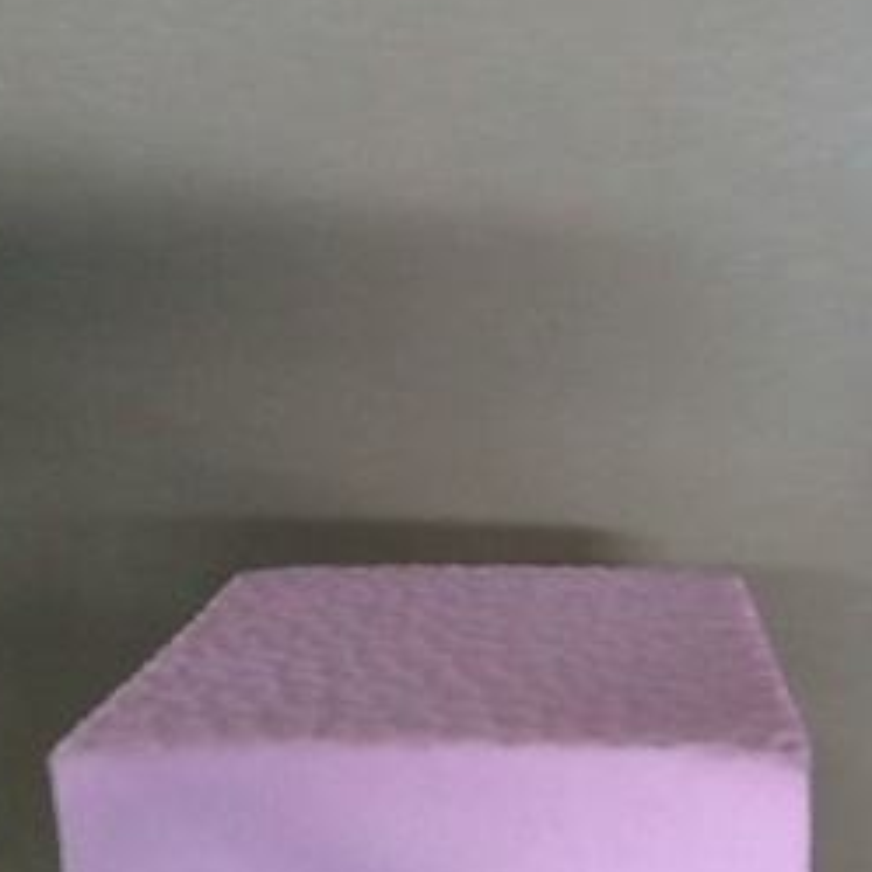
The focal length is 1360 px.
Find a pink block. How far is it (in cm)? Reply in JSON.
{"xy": [467, 828], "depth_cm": 10.2}
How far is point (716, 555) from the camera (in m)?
0.19
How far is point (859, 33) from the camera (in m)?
0.18
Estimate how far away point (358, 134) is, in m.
0.19
